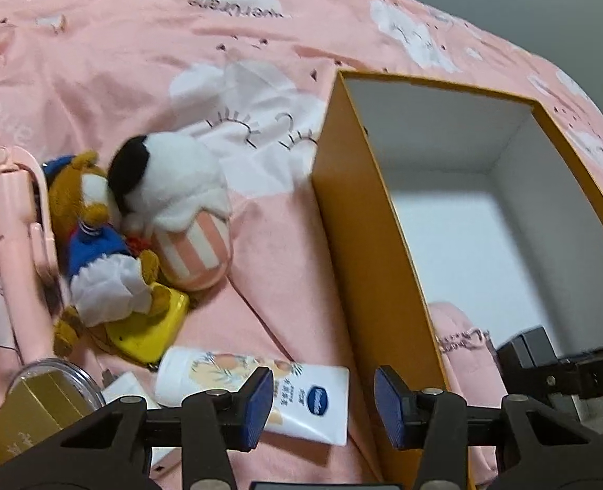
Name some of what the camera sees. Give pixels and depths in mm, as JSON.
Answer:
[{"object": "pink-quilted bed", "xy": [115, 64], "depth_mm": 306}, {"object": "lotion tube", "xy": [293, 394], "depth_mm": 217}]

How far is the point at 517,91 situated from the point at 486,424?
975 millimetres

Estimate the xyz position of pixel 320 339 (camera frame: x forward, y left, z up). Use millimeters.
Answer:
(266, -13, -65)

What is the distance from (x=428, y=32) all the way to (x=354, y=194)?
2.315 ft

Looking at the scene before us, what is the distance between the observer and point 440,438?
0.073 metres

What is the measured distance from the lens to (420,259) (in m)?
0.335

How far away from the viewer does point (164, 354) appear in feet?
0.723

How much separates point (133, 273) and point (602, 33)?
2604mm

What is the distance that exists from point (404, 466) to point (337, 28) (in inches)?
24.63

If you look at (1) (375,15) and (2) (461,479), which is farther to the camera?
(1) (375,15)

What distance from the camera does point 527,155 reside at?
350 millimetres

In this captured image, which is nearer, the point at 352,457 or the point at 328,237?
the point at 352,457

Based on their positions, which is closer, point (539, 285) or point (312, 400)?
point (312, 400)

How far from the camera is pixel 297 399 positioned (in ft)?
0.709

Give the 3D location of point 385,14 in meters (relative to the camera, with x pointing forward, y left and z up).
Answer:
(0.689, -0.162, 0.475)

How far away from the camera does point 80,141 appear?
291mm

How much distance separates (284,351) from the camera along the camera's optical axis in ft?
0.856

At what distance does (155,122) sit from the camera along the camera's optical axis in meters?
0.312
